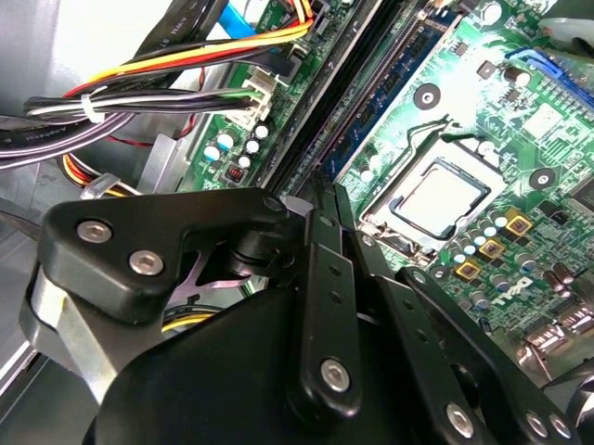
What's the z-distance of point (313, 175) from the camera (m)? It's roughly 0.181 m from the lens.
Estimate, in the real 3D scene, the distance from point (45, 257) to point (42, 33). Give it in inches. The distance is about 6.6 in.
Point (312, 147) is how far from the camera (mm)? 180 mm, roughly.
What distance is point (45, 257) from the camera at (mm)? About 72 mm.
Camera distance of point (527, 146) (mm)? That's 176 mm.
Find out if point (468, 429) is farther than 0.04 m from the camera Yes.
